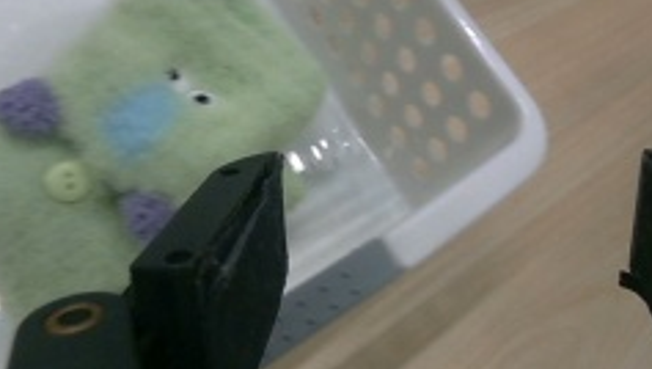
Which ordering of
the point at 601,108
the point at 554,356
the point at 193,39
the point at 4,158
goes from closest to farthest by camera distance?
the point at 4,158, the point at 193,39, the point at 554,356, the point at 601,108

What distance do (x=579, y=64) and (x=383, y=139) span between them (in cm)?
13.6

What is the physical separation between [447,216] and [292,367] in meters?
0.089

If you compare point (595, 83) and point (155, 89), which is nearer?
point (155, 89)

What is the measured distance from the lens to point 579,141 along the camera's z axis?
0.278 m

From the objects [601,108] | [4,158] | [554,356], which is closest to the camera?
[4,158]

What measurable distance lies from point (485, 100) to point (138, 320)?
0.440ft

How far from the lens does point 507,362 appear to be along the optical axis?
0.741ft

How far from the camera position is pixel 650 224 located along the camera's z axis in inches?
3.37

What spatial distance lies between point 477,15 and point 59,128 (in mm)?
205

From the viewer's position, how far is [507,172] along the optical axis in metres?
0.159

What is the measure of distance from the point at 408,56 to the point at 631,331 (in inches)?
6.05

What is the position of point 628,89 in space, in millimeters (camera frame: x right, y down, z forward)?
(164, -51, 302)

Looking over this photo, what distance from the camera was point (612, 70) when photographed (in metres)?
0.304

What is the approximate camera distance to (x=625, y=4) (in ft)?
1.084

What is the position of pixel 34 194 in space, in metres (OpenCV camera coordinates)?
(-0.077, 0.002, 0.173)

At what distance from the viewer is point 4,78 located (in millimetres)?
227

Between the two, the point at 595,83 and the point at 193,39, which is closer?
the point at 193,39

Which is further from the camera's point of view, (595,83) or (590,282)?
(595,83)

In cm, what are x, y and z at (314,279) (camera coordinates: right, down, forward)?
(-0.2, 2.1, 13.5)

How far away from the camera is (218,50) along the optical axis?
7.78 inches

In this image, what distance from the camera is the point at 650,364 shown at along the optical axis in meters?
0.239

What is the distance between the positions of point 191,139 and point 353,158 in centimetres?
8.1
